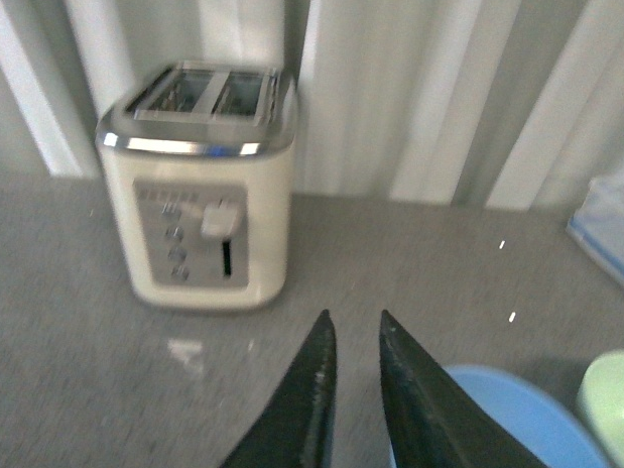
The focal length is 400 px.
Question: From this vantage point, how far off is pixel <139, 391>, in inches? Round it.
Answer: About 12 in from the camera.

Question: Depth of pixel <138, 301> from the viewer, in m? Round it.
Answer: Approximately 0.39 m.

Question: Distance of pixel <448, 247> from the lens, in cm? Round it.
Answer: About 51 cm from the camera.

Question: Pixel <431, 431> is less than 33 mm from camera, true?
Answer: No

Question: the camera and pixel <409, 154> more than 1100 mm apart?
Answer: No

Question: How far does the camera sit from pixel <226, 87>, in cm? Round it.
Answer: Somewhere near 42 cm.

